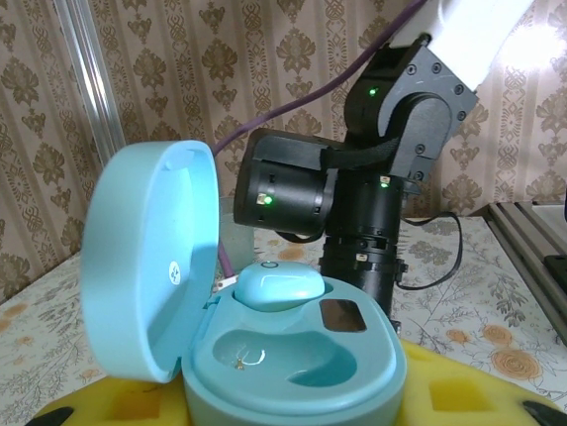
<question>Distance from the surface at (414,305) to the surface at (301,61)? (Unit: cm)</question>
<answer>45.0</answer>
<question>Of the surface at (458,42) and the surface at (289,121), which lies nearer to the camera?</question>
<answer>surface at (458,42)</answer>
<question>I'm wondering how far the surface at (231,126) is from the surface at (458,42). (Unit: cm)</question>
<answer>54.3</answer>
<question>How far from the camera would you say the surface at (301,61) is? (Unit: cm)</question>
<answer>67.1</answer>
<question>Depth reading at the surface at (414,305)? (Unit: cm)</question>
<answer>44.3</answer>
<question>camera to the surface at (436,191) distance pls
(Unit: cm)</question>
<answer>70.3</answer>
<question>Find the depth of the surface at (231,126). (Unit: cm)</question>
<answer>74.2</answer>
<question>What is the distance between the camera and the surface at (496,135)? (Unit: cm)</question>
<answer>64.6</answer>
